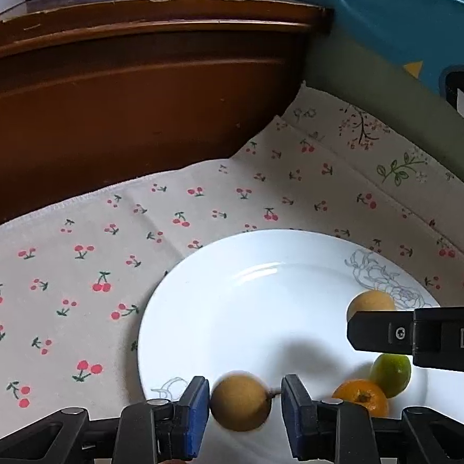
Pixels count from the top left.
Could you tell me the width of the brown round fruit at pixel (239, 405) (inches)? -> 0.9 inches.
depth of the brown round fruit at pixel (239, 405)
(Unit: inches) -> 5.5 inches.
